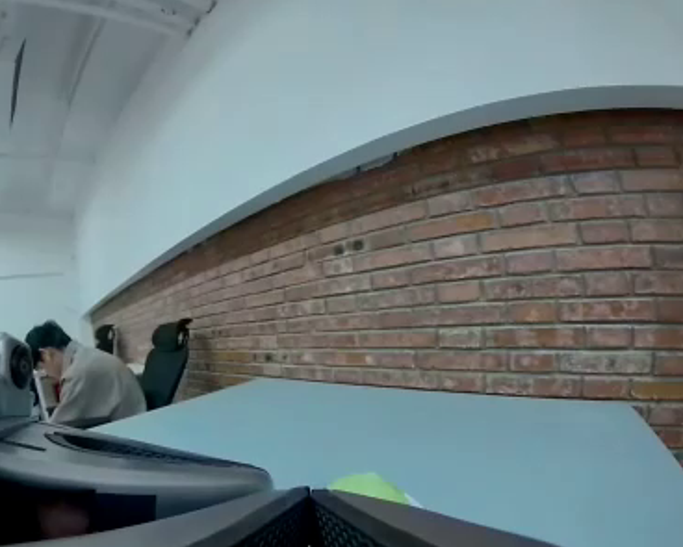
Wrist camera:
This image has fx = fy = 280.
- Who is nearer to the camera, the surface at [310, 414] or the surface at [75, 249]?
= surface at [310, 414]
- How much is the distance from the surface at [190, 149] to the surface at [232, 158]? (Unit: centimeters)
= 38
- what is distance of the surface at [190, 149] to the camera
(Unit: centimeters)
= 121
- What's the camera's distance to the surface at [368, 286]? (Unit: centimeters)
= 84
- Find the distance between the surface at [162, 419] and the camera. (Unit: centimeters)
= 59
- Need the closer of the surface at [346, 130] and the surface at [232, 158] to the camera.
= surface at [346, 130]
